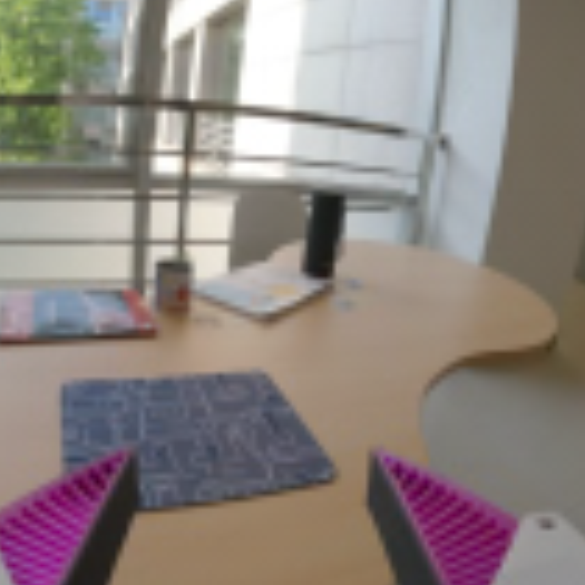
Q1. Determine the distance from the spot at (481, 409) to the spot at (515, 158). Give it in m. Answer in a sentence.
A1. A string stretched from the spot at (481, 409) to the spot at (515, 158) would measure 1.257 metres.

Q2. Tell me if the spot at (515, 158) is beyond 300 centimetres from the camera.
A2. No.

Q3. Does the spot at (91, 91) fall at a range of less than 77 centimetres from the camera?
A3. No.

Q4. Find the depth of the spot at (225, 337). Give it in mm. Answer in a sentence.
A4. The spot at (225, 337) lies at roughly 823 millimetres from the camera.

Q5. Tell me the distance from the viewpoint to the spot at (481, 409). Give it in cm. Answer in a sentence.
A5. The camera is separated from the spot at (481, 409) by 223.7 centimetres.

